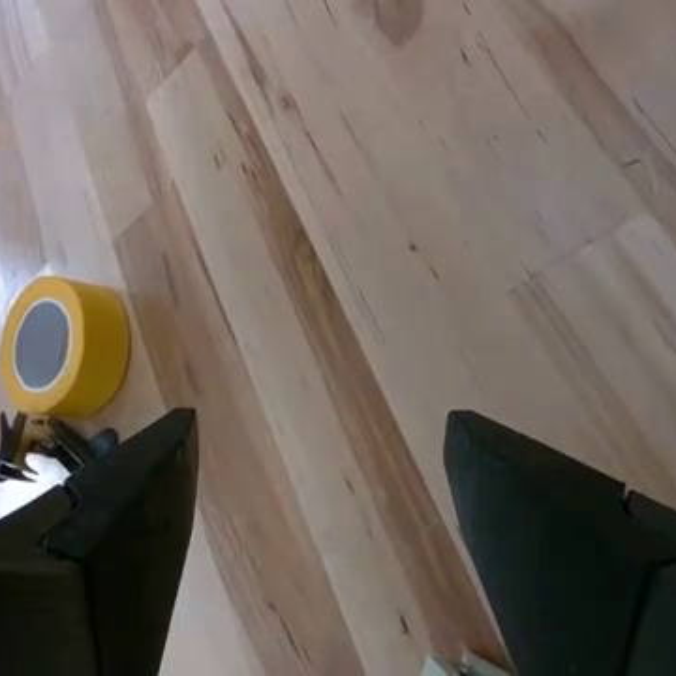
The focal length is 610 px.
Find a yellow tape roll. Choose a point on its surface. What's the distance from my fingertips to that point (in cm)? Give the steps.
Where the fingertips would meet: pixel (326, 451), depth ≈ 11.0 cm
Yellow tape roll: pixel (66, 337), depth ≈ 25.5 cm
Forward = object depth - fingertip depth = 25.5 - 11.0 = 14.5 cm
Right of the fingertips ≈ -9.5 cm
Down from the fingertips ≈ -2.2 cm
Total distance = sqrt(forward^2 + right^2 + down^2) = sqrt(14.5^2 + (-9.5)^2 + (-2.2)^2) = 17.5 cm
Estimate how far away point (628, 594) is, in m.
0.061
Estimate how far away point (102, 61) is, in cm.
30.5
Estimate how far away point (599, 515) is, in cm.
6.8
